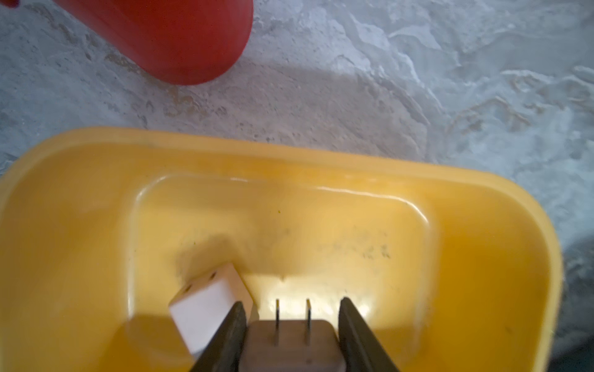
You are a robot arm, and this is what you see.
What depth would a depth sensor at the camera report for the pinkish-tan cube-shaped plastic plug at (290,341)?
81 millimetres

What depth would a depth sensor at the camera report for the spot at (278,358)?
75 millimetres

What depth would a depth sensor at the camera report for the spot at (505,130)?
150 millimetres

What depth would a depth sensor at the camera report for the spot at (475,244)?
124 millimetres

